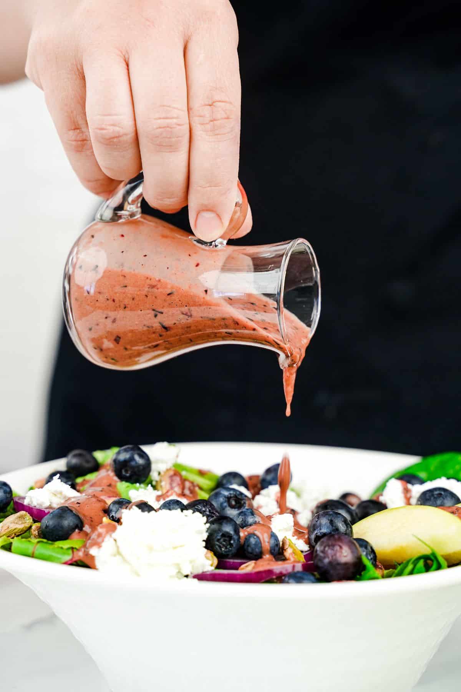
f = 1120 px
How far apart, point to point, are the red onion slice at pixel (254, 574) and the small glass pitcher at pixel (183, 289)? Tell me briefly.
=> Roughly 4.5 inches.
Does the glass pitcher handle fall at a range of less than 40 inches from the camera?
=> yep
Of the crumbled goat cheese at pixel (156, 544) and the small glass pitcher, which is a longer way from the camera? Tell me briefly.
=> Farther: the small glass pitcher
Taking depth into account, what's the distance between the blueberry at pixel (337, 558) and the glass pitcher handle at pixel (133, 198)? Tell me briefly.
=> Roughly 6.4 inches in a straight line.
I want to know how far the blueberry at pixel (337, 558) is from the camera. Tell me briefly.
=> Maybe 14.2 inches.
